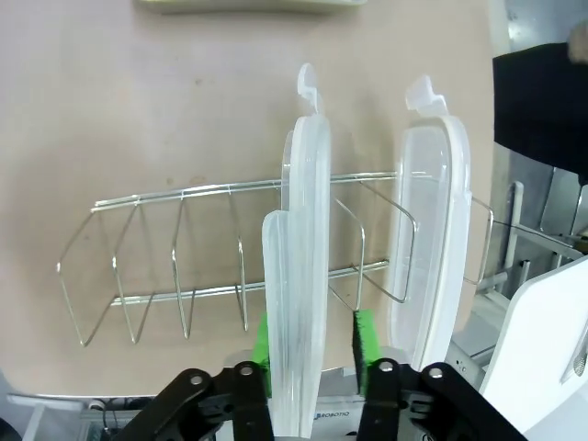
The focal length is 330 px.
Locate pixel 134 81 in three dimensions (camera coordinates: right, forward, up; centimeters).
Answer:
(-11.8, 22.3, 11.6)

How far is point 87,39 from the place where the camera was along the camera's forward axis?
204mm

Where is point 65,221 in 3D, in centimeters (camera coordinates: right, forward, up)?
(-19.2, 24.7, 0.8)

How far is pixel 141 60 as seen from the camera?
219 mm

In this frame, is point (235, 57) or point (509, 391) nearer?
point (235, 57)

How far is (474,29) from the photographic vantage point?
239 millimetres

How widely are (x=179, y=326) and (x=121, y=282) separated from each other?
0.07 metres

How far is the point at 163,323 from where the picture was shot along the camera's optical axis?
0.28m

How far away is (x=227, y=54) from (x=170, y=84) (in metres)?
0.05

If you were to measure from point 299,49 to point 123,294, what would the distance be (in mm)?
254

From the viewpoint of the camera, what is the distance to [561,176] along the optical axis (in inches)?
50.63

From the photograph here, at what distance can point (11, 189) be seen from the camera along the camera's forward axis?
0.23 m

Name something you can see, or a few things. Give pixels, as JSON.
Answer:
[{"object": "wire rack", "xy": [185, 292]}]

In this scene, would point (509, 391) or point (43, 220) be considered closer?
point (43, 220)

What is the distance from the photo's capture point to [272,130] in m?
0.25

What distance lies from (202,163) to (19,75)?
0.20 m

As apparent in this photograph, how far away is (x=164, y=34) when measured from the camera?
0.21 m
